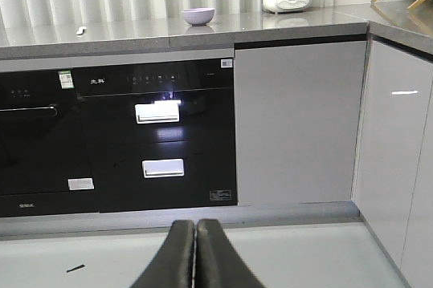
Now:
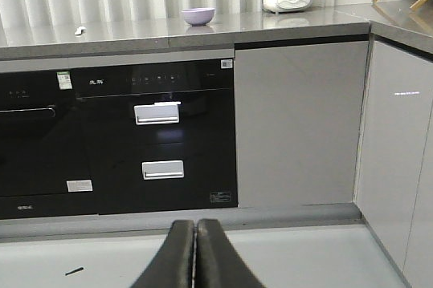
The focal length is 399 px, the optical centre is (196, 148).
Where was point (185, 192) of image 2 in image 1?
[185, 191]
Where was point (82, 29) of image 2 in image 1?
[83, 29]
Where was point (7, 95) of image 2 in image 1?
[9, 94]
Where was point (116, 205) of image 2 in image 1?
[116, 203]
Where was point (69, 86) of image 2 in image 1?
[70, 85]
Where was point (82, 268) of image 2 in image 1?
[83, 265]
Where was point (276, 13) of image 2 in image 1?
[276, 13]
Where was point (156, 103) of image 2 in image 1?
[156, 102]
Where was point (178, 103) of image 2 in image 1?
[179, 102]
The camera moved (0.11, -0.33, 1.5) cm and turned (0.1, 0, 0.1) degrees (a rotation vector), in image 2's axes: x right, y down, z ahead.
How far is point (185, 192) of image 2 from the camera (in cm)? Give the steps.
Same point in image 1: (185, 191)
Lens distortion: small
Corrected for the turn = (185, 191) rotated by (-0.1, 0, -0.1) degrees = (185, 192)
Parallax in x = 185 - 185 = 0 px, too small to triangulate
Estimated depth ≈ 163.1 cm
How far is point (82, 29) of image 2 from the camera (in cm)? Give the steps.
Same point in image 1: (83, 29)
Lens distortion: small
Corrected for the turn = (83, 29) rotated by (-0.1, 0, -0.1) degrees = (83, 30)
Parallax in x = 83 - 82 = 1 px, too small to triangulate
Estimated depth ≈ 165.3 cm
